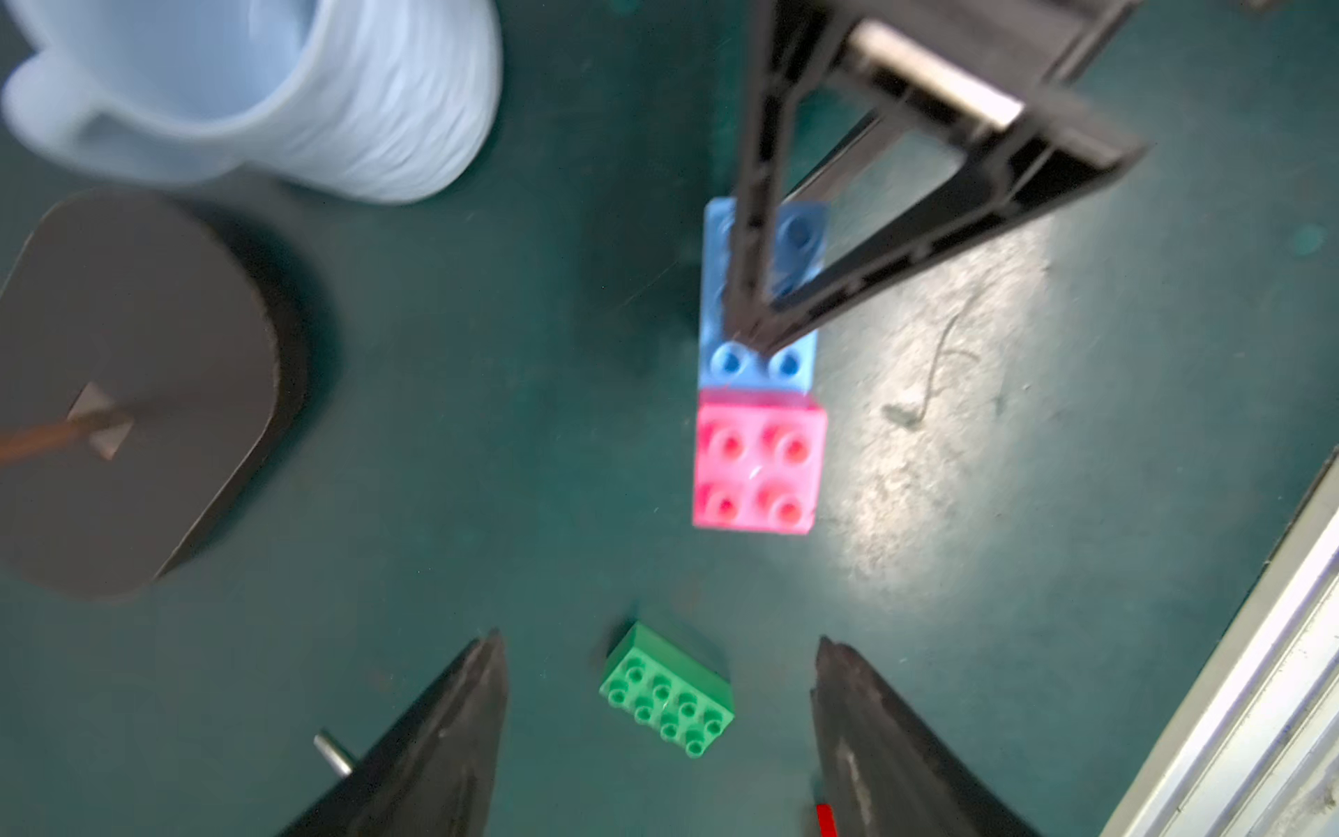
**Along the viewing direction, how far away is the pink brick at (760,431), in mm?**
121 mm

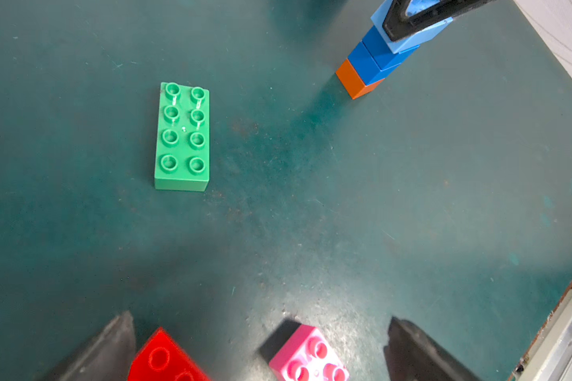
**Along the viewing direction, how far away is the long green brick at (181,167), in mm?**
159 mm

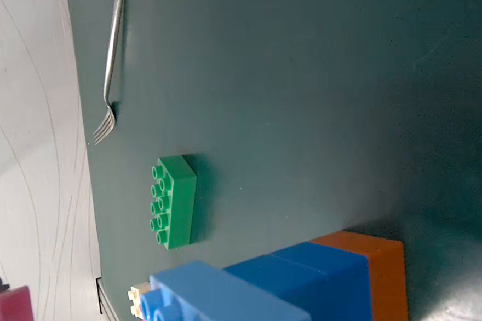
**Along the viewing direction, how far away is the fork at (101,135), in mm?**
545 mm

